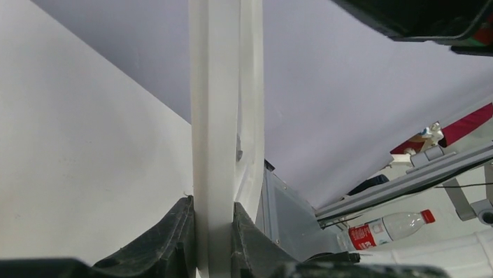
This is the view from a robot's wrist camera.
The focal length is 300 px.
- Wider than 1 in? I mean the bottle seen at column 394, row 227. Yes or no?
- yes
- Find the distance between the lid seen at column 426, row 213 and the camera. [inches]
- 28.2 in
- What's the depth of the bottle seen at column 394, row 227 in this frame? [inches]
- 29.3 in
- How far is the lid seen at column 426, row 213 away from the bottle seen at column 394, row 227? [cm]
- 7.8 cm
